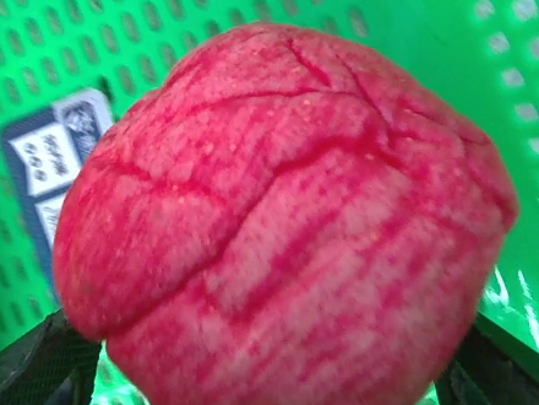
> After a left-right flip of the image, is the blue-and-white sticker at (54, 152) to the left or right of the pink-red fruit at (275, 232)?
right
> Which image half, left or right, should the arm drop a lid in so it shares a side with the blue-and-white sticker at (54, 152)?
left
